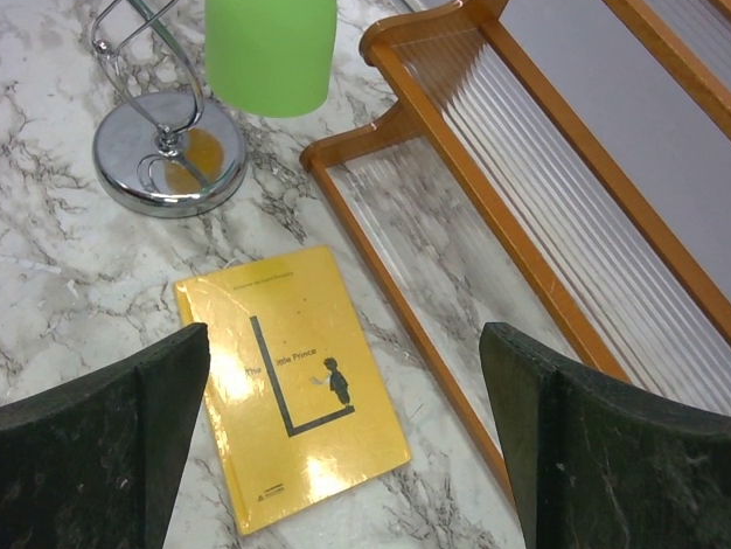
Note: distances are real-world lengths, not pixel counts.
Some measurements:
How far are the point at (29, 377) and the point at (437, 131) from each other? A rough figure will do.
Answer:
about 377 mm
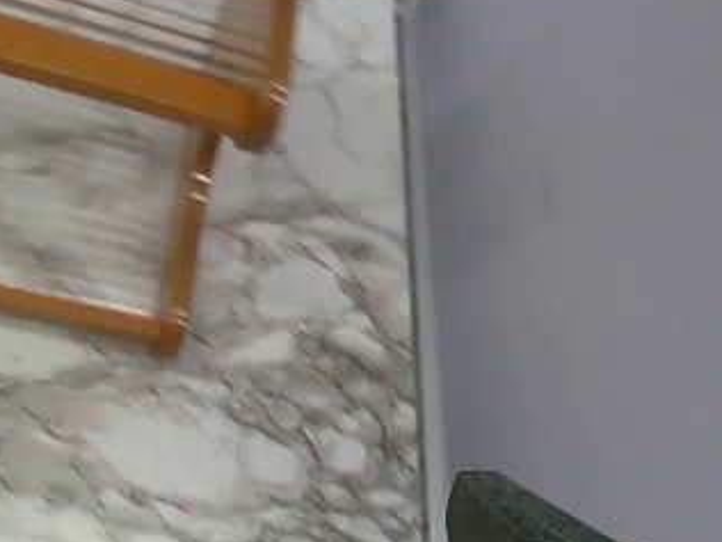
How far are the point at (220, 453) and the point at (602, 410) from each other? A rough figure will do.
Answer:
about 191 mm
